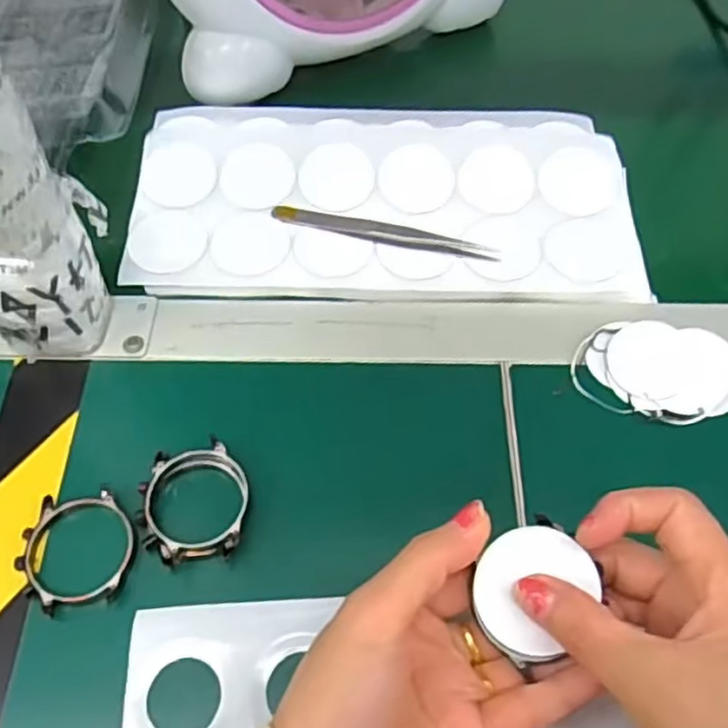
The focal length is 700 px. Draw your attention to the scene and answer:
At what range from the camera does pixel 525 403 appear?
1.127 ft

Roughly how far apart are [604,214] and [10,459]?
0.338 meters

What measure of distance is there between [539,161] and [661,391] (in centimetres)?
15.5

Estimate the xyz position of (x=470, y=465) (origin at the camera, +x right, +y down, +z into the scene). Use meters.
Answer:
(0.051, 0.048, 0.333)

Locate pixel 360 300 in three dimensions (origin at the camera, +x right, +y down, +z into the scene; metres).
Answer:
(-0.002, -0.035, 0.382)

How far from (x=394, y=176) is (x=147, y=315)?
0.161m

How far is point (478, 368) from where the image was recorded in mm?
359

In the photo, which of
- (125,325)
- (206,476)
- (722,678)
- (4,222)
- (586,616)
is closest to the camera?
(722,678)

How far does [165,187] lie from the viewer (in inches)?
16.10

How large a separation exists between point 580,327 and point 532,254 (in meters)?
0.049

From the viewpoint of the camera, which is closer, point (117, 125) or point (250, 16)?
point (117, 125)

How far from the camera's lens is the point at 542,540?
0.250 m

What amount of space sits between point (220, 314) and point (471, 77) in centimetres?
31.6

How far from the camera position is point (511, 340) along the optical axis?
363 mm

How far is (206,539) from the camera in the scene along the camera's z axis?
0.298m

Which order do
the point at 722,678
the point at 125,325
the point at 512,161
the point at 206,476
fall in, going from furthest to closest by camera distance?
1. the point at 512,161
2. the point at 125,325
3. the point at 206,476
4. the point at 722,678

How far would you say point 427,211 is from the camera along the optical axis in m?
0.395

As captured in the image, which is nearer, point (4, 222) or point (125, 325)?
point (4, 222)

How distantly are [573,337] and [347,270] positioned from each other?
12.6cm

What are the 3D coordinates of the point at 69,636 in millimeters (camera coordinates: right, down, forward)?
(-120, 111, 284)

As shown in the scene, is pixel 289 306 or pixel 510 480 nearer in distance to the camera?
pixel 510 480

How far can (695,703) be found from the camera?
202 mm

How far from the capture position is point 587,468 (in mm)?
336
